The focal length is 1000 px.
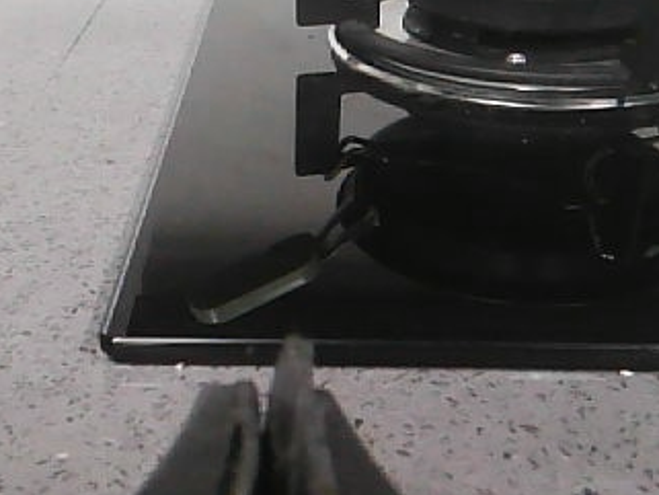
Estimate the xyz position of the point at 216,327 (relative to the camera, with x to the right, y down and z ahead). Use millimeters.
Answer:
(-28, 20, 253)

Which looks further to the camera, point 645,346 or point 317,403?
point 645,346

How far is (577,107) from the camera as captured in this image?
1.227ft

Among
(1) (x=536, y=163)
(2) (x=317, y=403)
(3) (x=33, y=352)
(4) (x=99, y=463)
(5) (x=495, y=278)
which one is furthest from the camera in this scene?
(1) (x=536, y=163)

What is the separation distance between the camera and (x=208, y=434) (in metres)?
0.108

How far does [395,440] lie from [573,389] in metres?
0.047

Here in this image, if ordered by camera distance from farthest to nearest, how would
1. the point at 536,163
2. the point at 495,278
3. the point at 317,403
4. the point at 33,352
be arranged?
1. the point at 536,163
2. the point at 495,278
3. the point at 33,352
4. the point at 317,403

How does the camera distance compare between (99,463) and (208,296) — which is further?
(208,296)

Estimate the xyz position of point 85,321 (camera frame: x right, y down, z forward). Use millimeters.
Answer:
(-64, 19, 260)

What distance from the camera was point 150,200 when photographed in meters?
0.316

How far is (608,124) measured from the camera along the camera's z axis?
366 millimetres

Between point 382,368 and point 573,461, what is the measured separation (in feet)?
0.166

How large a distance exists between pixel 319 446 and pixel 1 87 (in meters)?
0.349

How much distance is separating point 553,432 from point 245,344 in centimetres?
7.5

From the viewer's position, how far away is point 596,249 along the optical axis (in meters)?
0.290

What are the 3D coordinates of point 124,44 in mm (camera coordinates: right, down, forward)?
(-96, -95, 465)

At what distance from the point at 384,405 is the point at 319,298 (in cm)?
4.4

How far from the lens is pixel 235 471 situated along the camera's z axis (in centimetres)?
10.0

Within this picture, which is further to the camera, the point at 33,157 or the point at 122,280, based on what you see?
the point at 33,157

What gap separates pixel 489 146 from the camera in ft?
1.155

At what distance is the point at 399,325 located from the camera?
0.255m

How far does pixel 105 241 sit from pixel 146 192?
3.1cm

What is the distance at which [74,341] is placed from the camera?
9.90 inches
